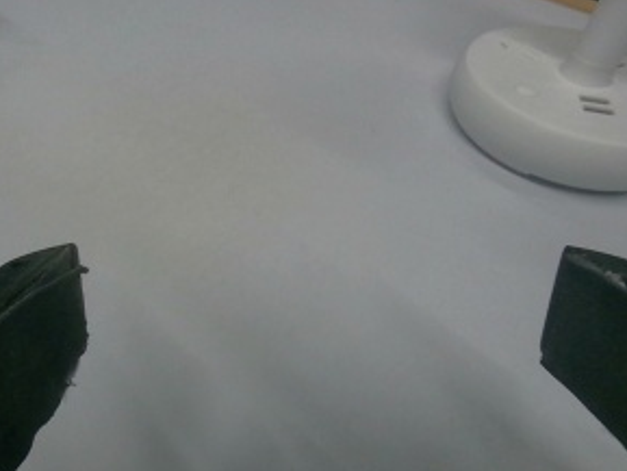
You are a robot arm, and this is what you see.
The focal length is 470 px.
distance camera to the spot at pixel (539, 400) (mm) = 159
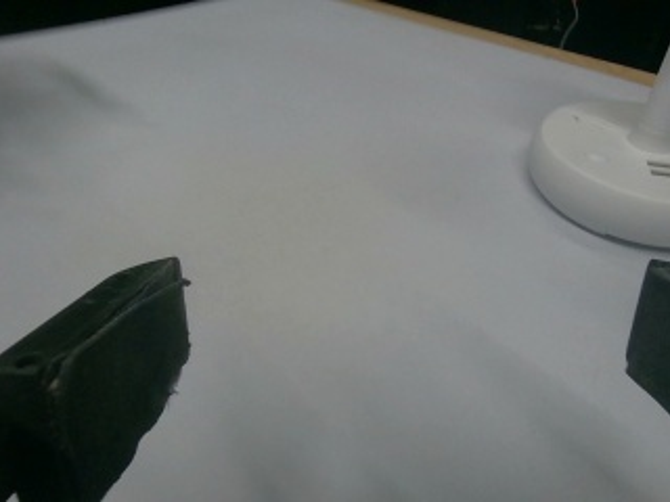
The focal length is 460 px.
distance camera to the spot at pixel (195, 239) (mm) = 228
